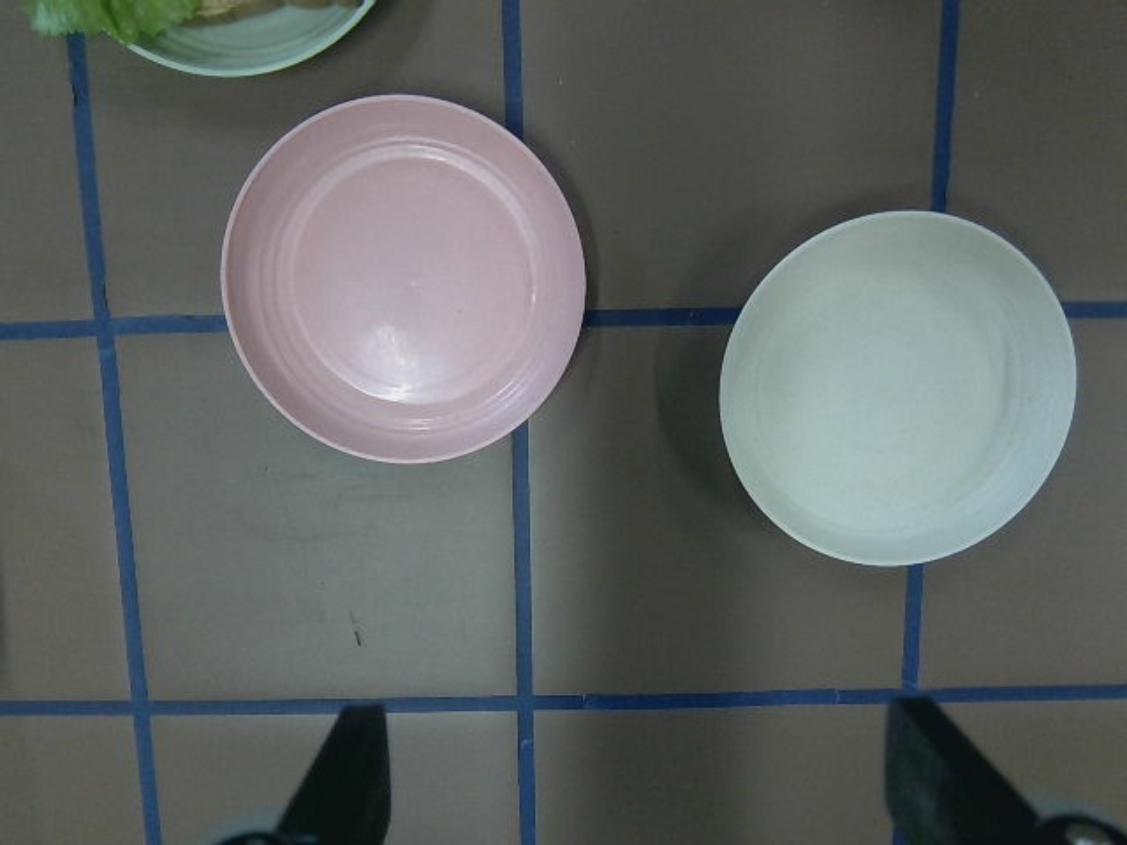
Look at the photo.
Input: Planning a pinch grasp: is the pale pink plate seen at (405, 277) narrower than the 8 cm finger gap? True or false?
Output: False.
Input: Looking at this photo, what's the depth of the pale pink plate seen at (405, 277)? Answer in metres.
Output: 0.473 m.
